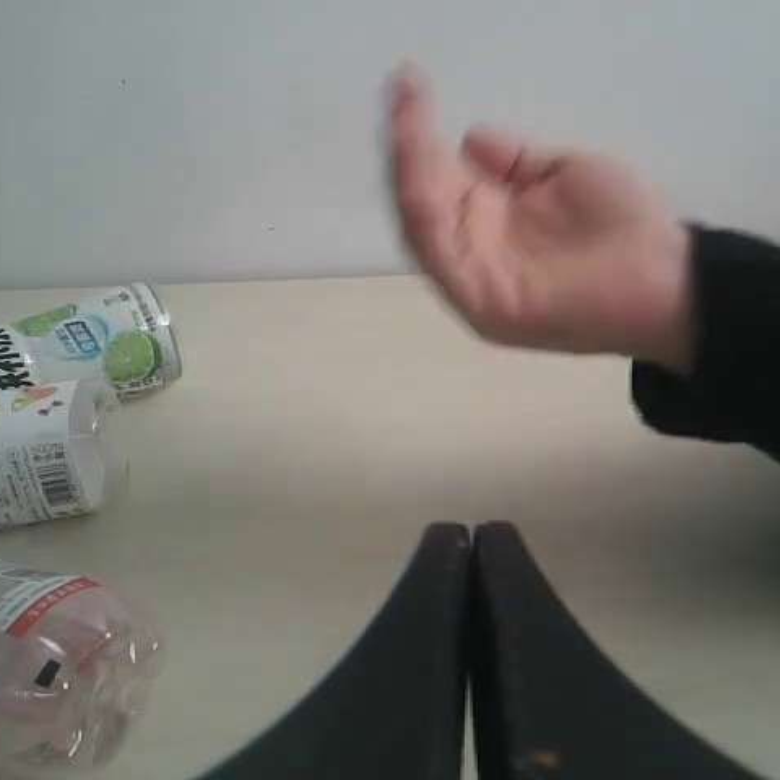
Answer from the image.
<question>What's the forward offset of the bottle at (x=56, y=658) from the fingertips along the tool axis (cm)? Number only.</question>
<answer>13.8</answer>
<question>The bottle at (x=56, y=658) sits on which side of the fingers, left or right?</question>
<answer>left</answer>
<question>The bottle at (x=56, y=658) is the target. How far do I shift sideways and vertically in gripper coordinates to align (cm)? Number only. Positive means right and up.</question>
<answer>(-14.9, -13.1)</answer>
